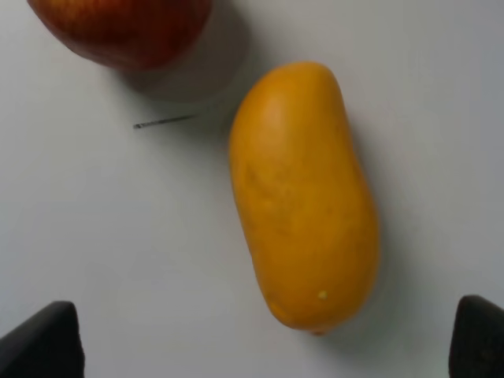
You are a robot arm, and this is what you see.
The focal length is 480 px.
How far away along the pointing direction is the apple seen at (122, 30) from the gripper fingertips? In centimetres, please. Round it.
That'd be 11 centimetres.
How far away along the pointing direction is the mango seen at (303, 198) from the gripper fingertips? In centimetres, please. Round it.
That'd be 9 centimetres.
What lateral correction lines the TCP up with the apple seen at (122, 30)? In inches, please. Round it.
Close to 2 inches left.
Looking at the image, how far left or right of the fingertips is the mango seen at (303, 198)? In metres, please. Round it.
Close to 0.02 metres right.
